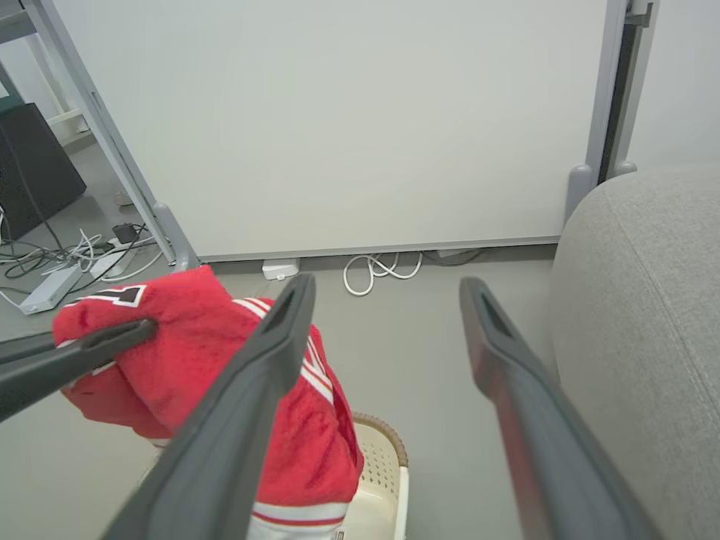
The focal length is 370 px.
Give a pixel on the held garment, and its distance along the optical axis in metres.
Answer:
[213,346], 0.185 metres

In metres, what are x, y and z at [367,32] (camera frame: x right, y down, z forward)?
(0.011, -0.406, 0.614)

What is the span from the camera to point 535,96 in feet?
2.033

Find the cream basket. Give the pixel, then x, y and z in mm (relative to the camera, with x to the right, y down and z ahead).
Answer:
(382, 480), at (28, 275, 474)

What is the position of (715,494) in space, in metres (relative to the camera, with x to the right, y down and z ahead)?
(0.196, 0.125, 0.177)

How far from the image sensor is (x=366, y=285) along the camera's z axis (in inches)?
35.74

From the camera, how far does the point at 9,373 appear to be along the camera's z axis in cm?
14.7

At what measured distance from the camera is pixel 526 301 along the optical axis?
754 millimetres

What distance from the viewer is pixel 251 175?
0.834 meters

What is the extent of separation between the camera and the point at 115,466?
25.60 inches

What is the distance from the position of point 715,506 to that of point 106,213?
2103mm

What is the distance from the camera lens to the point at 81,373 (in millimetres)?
165

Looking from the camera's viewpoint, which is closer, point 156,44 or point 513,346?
point 513,346

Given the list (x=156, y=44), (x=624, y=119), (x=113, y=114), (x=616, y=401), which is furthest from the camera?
(x=113, y=114)

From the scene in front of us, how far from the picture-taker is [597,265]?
1.197 ft

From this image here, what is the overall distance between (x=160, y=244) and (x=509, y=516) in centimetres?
114.2

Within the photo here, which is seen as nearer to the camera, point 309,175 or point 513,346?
point 513,346

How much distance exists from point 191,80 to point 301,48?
0.240 m

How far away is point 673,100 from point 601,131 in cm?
12.2
